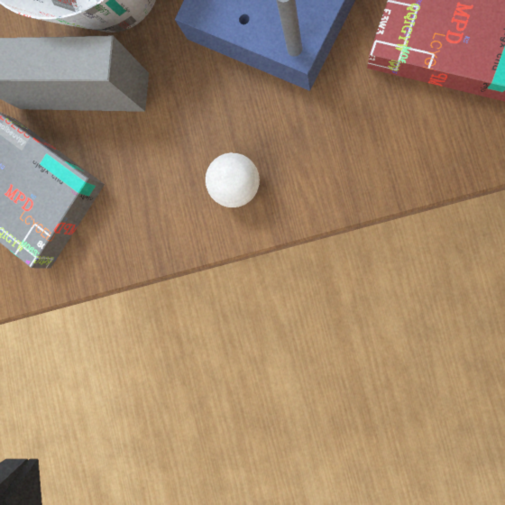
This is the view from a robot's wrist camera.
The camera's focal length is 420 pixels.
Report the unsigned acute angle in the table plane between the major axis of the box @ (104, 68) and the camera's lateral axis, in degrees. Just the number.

5

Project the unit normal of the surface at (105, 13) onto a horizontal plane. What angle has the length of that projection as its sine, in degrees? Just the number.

67

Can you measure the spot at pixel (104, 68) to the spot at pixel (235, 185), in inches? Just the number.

4.8

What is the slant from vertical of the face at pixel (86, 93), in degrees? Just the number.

0

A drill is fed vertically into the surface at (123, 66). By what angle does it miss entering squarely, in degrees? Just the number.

90

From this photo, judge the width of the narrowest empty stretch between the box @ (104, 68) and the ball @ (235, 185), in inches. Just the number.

3.3

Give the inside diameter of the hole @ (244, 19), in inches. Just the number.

0.3

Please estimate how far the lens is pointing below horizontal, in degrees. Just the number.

79

